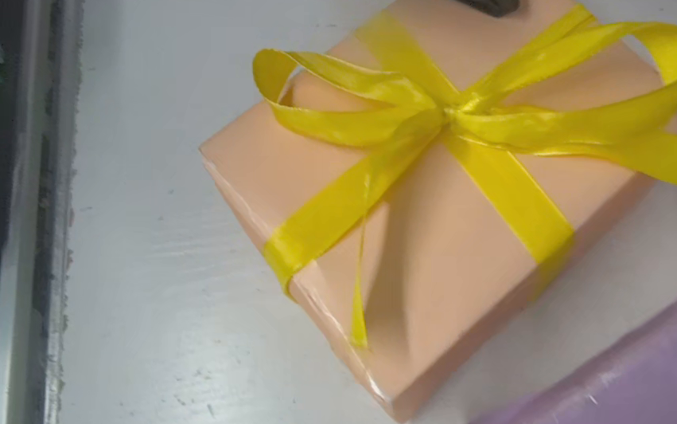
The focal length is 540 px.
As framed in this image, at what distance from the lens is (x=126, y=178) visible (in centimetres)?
30.2

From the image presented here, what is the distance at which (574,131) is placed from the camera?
0.208 m

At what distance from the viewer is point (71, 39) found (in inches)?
13.33

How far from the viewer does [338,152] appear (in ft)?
0.730

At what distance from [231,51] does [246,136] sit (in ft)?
0.377

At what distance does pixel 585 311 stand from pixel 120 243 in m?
0.240

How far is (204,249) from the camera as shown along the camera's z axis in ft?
0.929

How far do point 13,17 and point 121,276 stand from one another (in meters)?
0.165

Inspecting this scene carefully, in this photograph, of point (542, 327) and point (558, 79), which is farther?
point (542, 327)

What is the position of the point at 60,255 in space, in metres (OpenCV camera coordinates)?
(-0.143, 0.022, 0.290)

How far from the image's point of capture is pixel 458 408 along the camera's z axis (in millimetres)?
242

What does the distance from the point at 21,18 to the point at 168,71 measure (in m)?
0.093

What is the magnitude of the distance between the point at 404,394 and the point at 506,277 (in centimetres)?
5.6

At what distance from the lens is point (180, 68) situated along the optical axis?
0.325m

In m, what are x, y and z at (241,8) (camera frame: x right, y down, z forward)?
(-0.057, -0.114, 0.337)

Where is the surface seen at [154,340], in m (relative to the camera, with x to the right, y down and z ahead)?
(-0.089, 0.060, 0.269)

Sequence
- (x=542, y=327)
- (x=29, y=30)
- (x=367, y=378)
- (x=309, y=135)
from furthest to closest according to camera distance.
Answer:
(x=29, y=30)
(x=542, y=327)
(x=309, y=135)
(x=367, y=378)

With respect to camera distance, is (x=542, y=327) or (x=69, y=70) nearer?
(x=542, y=327)

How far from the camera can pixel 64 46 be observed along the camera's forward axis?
0.336 metres

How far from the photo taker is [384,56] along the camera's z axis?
0.237 meters

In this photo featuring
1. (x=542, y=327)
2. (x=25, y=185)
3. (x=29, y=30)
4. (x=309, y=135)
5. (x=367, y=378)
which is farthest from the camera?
(x=29, y=30)

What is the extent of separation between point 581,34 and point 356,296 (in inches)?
5.34

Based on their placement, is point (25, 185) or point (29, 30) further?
point (29, 30)
